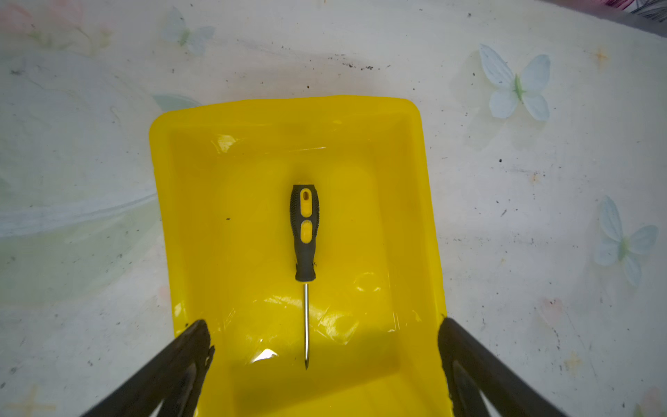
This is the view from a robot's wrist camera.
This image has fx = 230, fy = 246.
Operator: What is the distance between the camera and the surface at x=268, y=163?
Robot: 22.0 centimetres
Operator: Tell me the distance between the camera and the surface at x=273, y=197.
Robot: 22.0 centimetres
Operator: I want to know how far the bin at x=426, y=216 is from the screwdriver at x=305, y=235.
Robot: 9.8 centimetres
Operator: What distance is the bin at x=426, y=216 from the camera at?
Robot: 17.1 centimetres
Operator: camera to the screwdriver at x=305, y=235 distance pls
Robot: 20.2 centimetres
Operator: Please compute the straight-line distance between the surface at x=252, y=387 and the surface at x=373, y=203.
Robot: 19.3 centimetres
